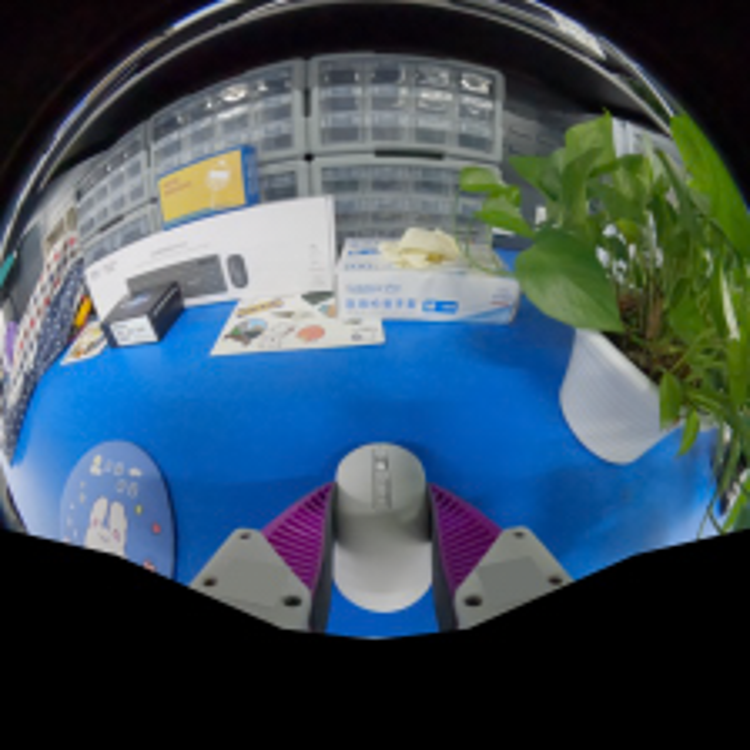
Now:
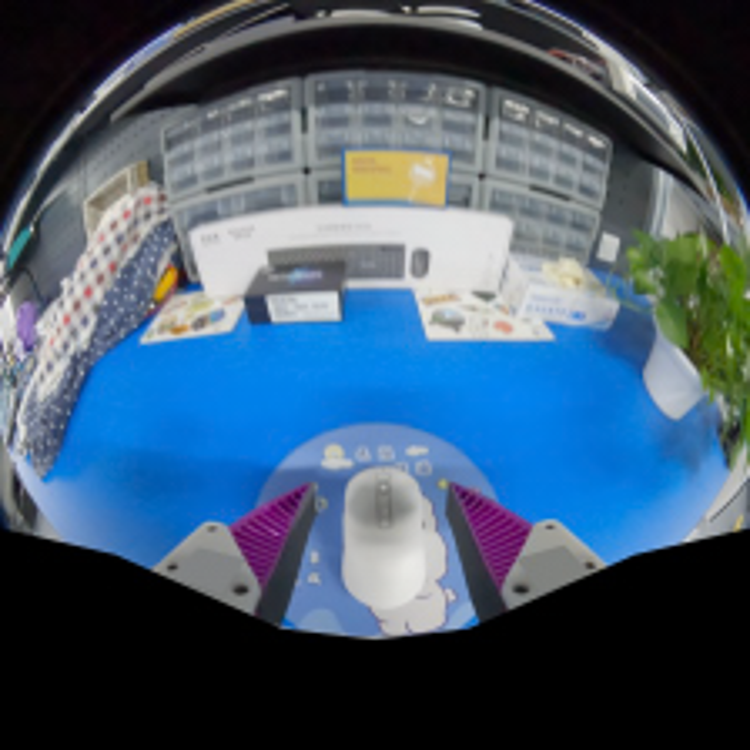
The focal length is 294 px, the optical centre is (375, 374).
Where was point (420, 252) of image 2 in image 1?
[234, 260]
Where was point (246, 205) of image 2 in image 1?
[121, 240]
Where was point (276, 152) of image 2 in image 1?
[134, 189]
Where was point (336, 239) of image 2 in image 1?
[165, 261]
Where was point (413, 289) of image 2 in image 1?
[238, 300]
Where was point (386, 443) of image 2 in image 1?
[123, 460]
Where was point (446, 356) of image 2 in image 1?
[216, 374]
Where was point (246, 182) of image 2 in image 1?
[120, 220]
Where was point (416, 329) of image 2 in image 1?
[209, 345]
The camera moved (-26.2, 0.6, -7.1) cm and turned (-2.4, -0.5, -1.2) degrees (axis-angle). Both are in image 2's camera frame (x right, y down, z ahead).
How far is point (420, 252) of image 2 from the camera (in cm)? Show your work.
Same point in image 1: (234, 260)
Lens distortion: too large to triangulate
Depth: about 42.3 cm
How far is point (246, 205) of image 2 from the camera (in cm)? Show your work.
Same point in image 1: (121, 240)
Lens distortion: too large to triangulate
Depth: about 41.0 cm
